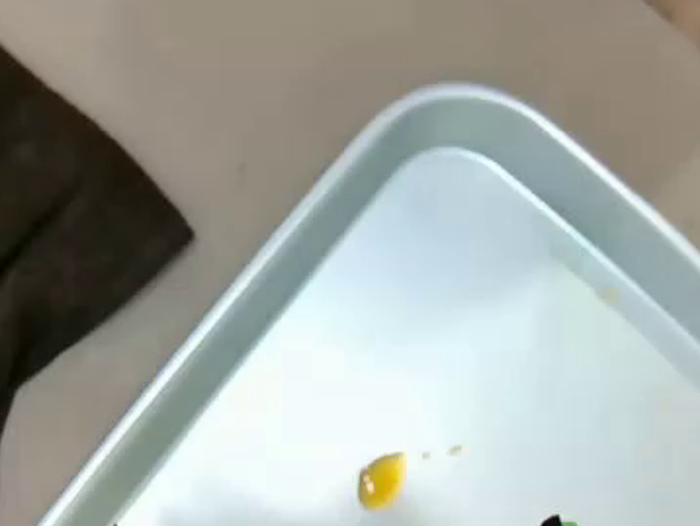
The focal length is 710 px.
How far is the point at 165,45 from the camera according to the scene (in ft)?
0.909

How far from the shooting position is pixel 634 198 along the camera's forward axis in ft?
0.885

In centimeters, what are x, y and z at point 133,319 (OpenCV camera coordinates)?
(-7.7, 1.9, 24.6)

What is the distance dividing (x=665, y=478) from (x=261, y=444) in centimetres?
16.6

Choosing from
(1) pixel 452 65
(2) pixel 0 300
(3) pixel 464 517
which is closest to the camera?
(2) pixel 0 300

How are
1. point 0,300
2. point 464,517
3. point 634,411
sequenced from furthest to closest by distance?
point 634,411
point 464,517
point 0,300

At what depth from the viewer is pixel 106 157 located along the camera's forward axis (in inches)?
9.90

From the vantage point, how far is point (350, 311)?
25.9 centimetres

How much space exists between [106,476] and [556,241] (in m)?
0.192

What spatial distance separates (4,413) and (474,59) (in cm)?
23.7

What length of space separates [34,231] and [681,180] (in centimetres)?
27.7

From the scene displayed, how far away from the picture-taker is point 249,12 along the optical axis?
11.33 inches

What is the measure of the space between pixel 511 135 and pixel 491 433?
0.375ft

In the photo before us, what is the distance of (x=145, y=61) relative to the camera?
0.897 feet

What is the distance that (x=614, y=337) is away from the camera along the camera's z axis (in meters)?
0.278

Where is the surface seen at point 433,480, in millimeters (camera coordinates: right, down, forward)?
(31, 78, 249)

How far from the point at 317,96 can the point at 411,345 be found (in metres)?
0.105

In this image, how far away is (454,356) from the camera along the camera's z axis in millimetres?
263

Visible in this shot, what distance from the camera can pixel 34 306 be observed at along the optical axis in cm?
23.0

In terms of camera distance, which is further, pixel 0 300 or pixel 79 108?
pixel 79 108

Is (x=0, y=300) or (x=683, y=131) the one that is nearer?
(x=0, y=300)

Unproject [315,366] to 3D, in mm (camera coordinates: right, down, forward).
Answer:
(-12, 37, 251)

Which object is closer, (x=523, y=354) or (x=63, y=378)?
(x=63, y=378)
